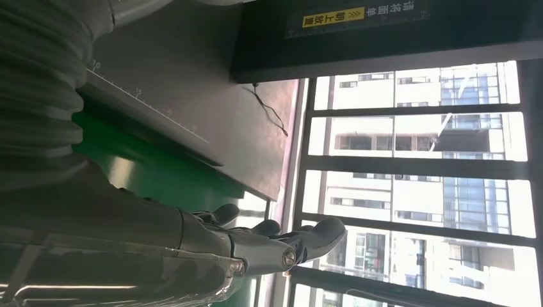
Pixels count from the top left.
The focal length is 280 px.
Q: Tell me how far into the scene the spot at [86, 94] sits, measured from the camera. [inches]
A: About 10.1 inches.
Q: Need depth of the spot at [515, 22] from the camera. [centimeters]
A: About 31.5 centimeters.
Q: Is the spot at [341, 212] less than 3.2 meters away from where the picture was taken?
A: Yes.
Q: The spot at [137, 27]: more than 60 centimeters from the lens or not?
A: No.
